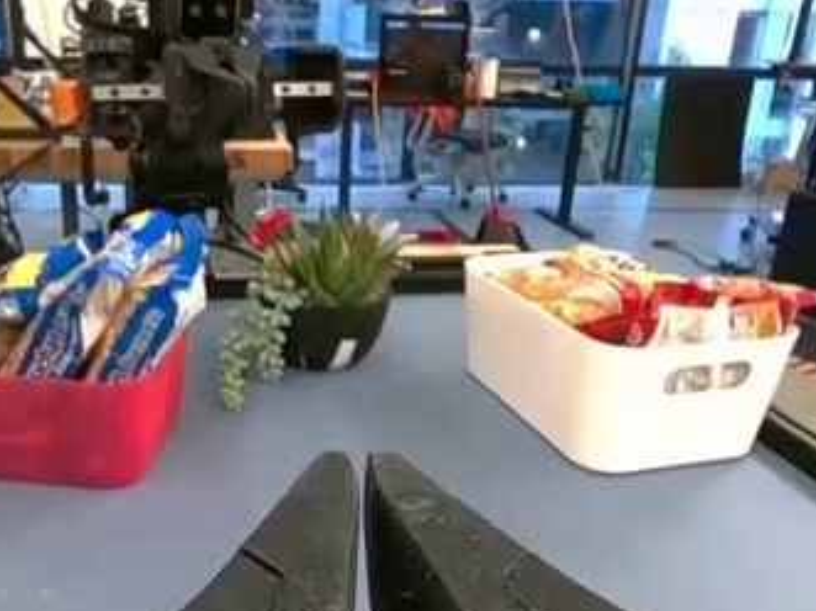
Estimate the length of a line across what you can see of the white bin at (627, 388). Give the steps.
Real size ≈ 19.2 cm
Opposite edges: (467, 326), (761, 421)
Size in the image = sqrt((761 - 467)^2 + (421 - 326)^2) = 309 px
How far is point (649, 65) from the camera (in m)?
4.034
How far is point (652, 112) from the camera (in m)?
4.087
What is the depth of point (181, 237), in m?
0.475
